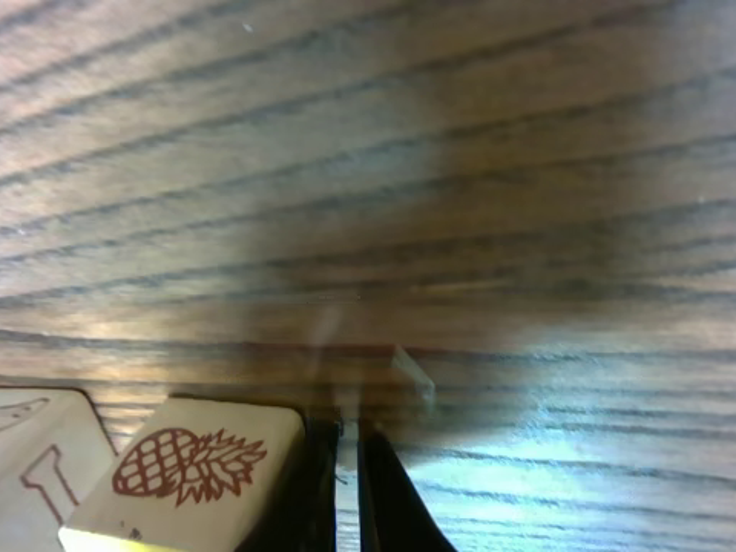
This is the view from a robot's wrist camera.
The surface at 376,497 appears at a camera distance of 6.6 cm.
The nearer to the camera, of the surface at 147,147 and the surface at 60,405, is the surface at 147,147.
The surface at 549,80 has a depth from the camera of 6.4 cm.
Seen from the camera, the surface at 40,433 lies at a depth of 9.7 cm.
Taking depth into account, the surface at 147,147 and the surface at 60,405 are 6.1 cm apart.
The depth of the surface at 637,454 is 8.5 cm.
